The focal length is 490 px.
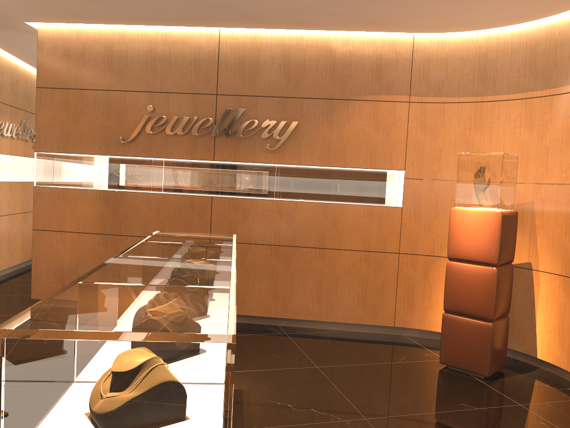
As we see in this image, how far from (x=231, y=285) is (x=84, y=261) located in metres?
4.49

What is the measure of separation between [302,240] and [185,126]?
1.86m

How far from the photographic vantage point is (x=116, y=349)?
4.11ft

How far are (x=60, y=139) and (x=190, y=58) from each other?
179 centimetres

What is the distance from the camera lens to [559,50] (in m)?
4.59

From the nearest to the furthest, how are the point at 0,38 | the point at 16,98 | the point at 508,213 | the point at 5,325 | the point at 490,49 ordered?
the point at 5,325 < the point at 508,213 < the point at 490,49 < the point at 0,38 < the point at 16,98

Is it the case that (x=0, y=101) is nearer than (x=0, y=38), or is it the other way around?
(x=0, y=38)

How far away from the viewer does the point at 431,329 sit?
17.9 feet

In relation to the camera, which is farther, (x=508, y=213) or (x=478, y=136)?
(x=478, y=136)

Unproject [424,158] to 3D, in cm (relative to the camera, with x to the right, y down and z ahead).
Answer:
(153, -61, 540)

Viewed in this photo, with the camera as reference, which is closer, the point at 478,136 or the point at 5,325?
the point at 5,325

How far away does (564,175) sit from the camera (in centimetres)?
451

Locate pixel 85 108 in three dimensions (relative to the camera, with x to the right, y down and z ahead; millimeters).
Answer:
(-2313, -1216, 5721)

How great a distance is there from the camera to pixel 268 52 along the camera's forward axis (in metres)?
5.50

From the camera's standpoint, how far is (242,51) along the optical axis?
553 cm

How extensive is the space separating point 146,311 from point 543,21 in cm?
486

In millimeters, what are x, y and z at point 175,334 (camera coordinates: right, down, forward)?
(-282, 309, 1265)

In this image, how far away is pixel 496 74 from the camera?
507cm

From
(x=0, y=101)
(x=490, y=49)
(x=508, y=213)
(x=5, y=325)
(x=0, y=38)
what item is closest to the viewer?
(x=5, y=325)

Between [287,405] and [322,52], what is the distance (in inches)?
146

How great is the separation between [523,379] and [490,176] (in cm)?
185

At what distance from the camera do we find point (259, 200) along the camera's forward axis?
5.60 meters

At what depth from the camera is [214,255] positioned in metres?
2.63
